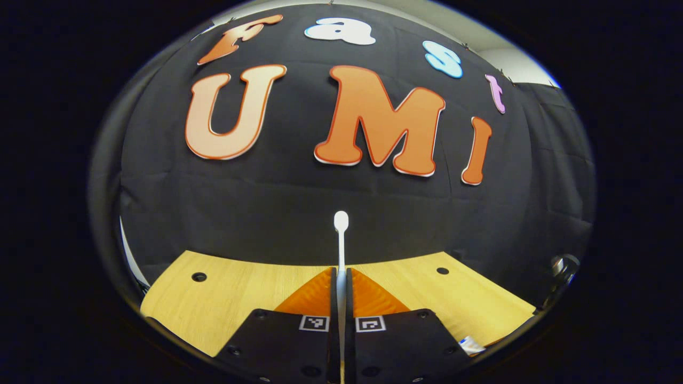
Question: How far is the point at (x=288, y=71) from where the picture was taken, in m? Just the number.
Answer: 0.341

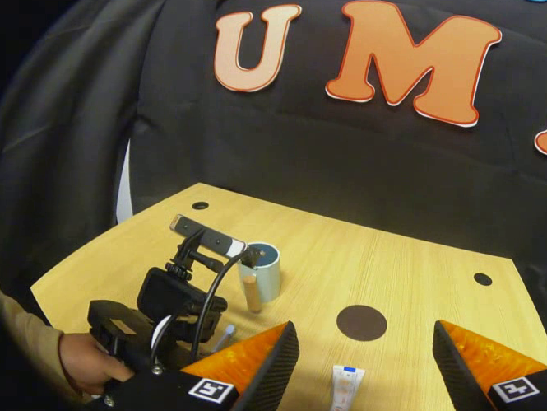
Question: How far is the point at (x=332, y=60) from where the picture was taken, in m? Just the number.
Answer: 0.557

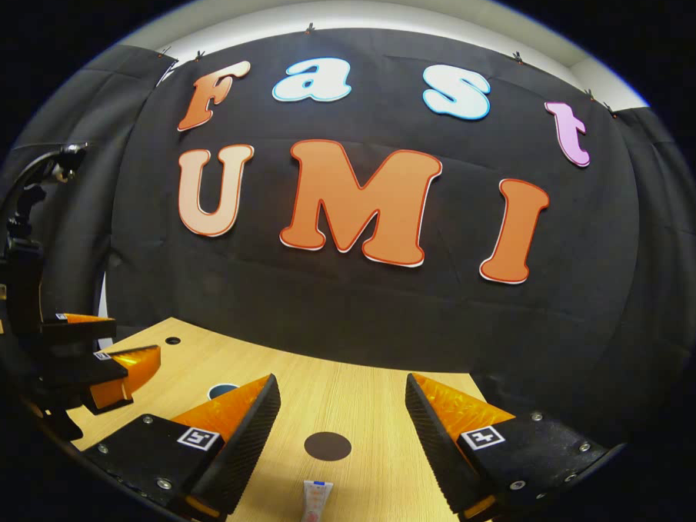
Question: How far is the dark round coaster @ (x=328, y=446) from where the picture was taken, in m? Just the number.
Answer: 0.333

